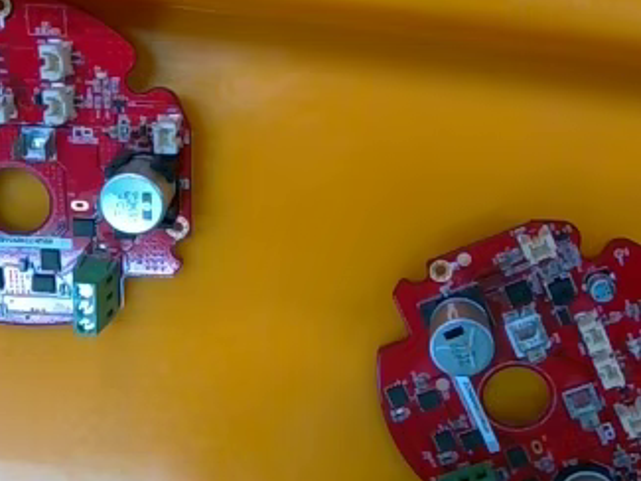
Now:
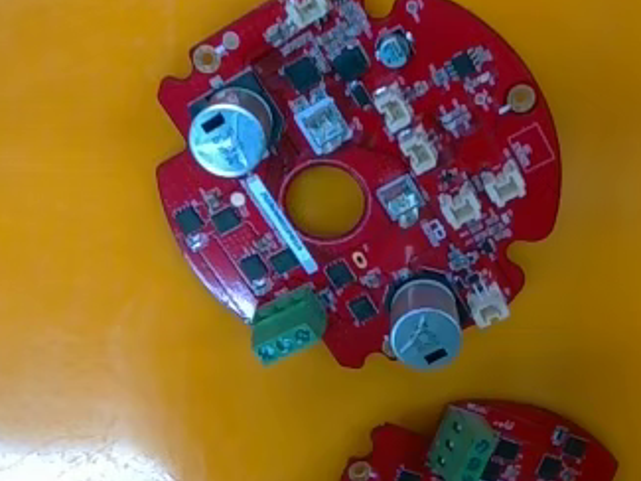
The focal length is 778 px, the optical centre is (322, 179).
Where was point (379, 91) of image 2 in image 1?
[580, 315]
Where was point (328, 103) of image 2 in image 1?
[535, 318]
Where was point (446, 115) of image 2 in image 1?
[632, 341]
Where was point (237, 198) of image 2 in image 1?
[442, 383]
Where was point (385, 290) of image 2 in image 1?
[554, 475]
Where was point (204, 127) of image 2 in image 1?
[445, 335]
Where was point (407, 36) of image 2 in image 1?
[611, 275]
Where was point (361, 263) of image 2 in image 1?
[538, 450]
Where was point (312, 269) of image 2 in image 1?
[494, 449]
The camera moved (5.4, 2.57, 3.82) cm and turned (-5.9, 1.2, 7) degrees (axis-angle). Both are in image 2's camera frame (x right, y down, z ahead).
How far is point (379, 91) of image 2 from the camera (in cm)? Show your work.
In image 1: (580, 315)
Lens distortion: small
Corrected for the turn = (580, 315) rotated by (5.9, -1.2, -7) degrees = (569, 202)
Disparity in x = 569 - 379 = 190 px
Pixels from centre = 569 - 322 = 247 px
Depth = (focal length · move right - pixels from centre · move ahead) / disparity = (778 · 5.4 - 247 · 3.82) / 190 = (4201.2 - 943.54) / 190 = 3257.66 / 190 = 17.1 cm
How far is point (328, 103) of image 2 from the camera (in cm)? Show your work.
In image 1: (535, 318)
Lens distortion: small
Corrected for the turn = (535, 318) rotated by (5.9, -1.2, -7) degrees = (526, 211)
Disparity in x = 526 - 328 = 198 px
Pixels from centre = 526 - 322 = 204 px
Depth = (focal length · move right - pixels from centre · move ahead) / disparity = (778 · 5.4 - 204 · 3.82) / 198 = (4201.2 - 779.28) / 198 = 3421.92 / 198 = 17.3 cm
